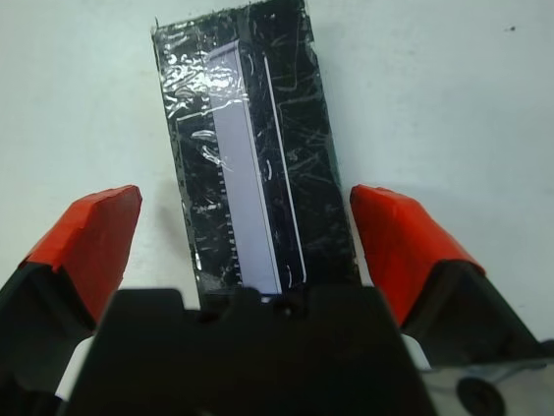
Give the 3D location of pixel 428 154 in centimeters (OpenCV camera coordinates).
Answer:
(5.9, -2.0, 12.3)

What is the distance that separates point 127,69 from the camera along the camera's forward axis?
0.127 metres

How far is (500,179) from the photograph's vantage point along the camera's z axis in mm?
122

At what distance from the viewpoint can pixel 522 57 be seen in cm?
12.3

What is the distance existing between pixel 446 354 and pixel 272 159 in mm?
71

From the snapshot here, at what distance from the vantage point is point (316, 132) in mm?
100

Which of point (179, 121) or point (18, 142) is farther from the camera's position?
point (18, 142)

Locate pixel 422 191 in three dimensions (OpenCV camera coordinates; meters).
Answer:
(0.057, -0.006, 0.122)

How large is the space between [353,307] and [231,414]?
0.091ft

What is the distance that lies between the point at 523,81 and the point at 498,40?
1.8 centimetres

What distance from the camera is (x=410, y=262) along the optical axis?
0.084m

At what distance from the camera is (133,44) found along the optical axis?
0.127 metres

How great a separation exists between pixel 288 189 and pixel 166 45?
0.065m

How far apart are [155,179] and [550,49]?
166 millimetres

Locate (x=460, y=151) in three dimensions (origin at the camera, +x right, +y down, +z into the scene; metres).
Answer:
(0.070, -0.021, 0.123)

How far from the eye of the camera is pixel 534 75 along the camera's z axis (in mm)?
123

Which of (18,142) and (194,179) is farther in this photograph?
(18,142)

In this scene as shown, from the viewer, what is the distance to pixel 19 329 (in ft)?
0.187

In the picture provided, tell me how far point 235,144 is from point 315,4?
0.073 metres

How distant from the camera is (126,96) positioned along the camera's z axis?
0.127 meters

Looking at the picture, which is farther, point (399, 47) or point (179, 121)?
point (399, 47)
